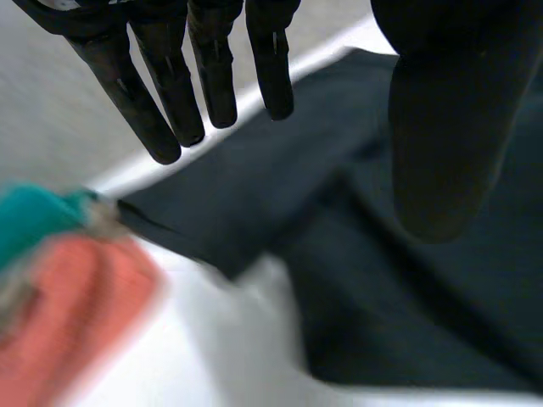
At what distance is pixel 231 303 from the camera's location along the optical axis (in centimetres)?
26.4

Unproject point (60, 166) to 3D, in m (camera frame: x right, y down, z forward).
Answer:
(-0.372, -0.070, 0.580)

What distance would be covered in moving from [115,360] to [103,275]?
8.4cm

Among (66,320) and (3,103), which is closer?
(66,320)

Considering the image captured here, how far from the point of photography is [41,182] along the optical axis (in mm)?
572

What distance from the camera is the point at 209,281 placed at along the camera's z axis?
0.944 ft

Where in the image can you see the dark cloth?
(399, 281)

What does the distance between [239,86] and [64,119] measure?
0.350 metres

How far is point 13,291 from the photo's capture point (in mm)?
290

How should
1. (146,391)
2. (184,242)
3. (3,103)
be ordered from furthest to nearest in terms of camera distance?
(3,103), (184,242), (146,391)

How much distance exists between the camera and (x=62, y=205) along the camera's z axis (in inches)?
12.91

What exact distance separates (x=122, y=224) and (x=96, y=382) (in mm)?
195

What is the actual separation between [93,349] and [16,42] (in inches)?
18.94

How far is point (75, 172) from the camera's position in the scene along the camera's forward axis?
59.8 centimetres

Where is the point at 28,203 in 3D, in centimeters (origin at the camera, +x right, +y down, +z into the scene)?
(-23.1, -0.2, 31.3)

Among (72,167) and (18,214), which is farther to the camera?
(72,167)

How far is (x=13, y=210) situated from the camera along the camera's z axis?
1.005ft

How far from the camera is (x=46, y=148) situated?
21.96 inches
